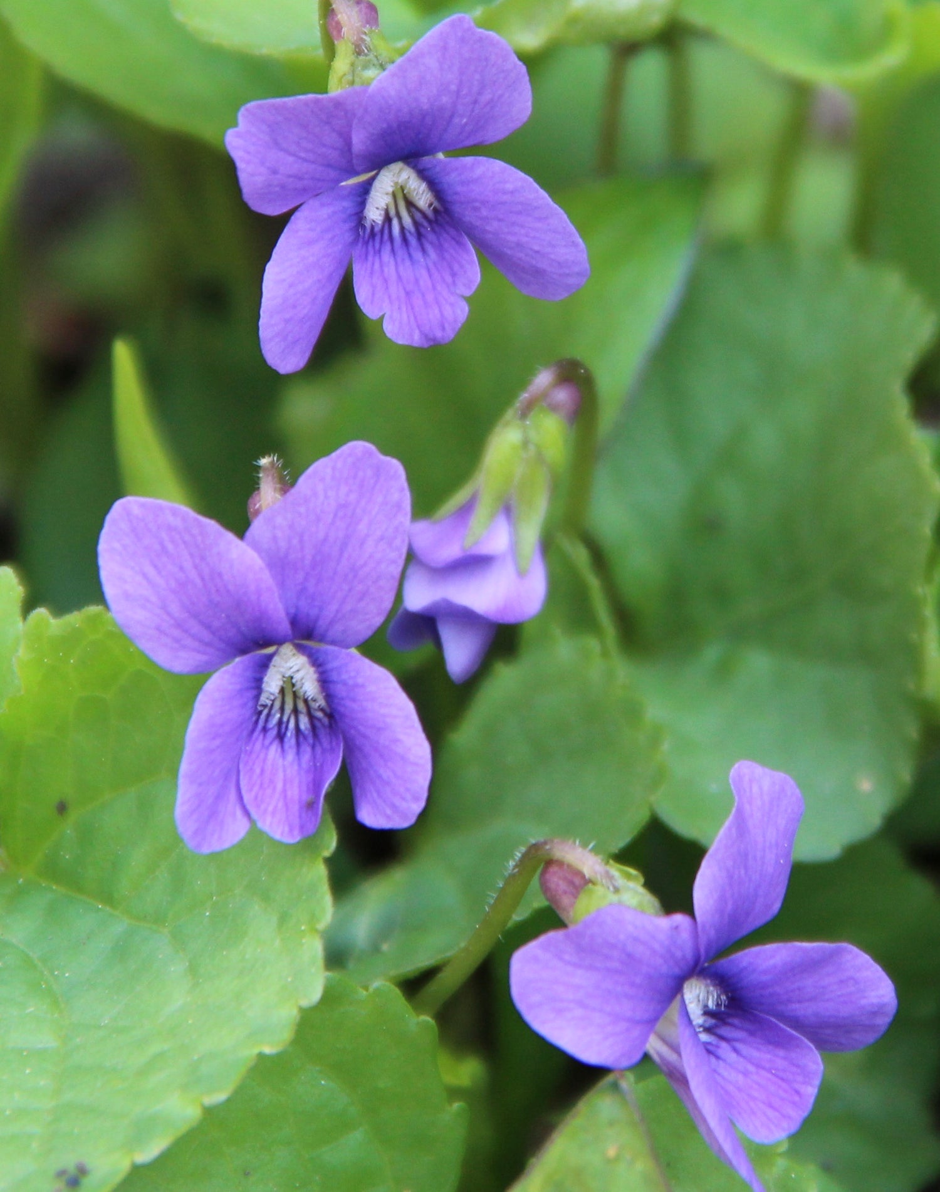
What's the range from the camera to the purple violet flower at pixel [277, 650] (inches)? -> 4.4 in
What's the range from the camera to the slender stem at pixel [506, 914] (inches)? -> 4.6 in
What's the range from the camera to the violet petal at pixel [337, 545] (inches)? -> 4.2 in
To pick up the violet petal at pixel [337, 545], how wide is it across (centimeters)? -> 0.8 cm
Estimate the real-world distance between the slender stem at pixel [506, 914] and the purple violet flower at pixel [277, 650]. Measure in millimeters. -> 20 mm
